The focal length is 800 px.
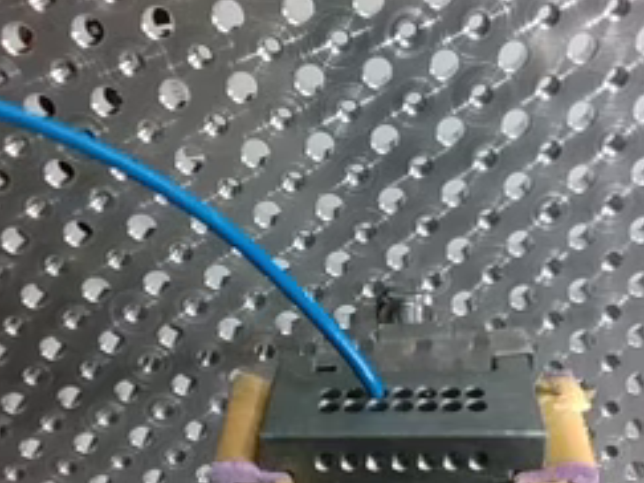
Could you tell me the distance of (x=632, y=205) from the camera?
246mm

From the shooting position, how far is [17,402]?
289 mm

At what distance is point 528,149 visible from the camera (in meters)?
0.241

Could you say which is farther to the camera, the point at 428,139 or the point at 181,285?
the point at 181,285

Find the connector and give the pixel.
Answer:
(393,439)

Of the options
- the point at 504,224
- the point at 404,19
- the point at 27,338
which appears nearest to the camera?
the point at 404,19

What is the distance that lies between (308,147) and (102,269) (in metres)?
0.078

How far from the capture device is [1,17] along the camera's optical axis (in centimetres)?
23.5

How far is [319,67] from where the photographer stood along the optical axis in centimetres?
23.5

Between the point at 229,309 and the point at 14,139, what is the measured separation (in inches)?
3.21

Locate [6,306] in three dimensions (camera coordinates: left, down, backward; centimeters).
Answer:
(10.2, 2.2, -27.2)

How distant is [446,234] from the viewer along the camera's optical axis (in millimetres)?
253

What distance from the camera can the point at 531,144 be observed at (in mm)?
240

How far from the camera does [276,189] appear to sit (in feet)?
0.821

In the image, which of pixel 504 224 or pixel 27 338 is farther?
pixel 27 338

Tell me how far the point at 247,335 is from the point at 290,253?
3.4cm

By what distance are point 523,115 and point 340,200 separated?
0.062 m

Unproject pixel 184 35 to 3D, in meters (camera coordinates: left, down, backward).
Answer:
(0.038, -0.058, -0.234)
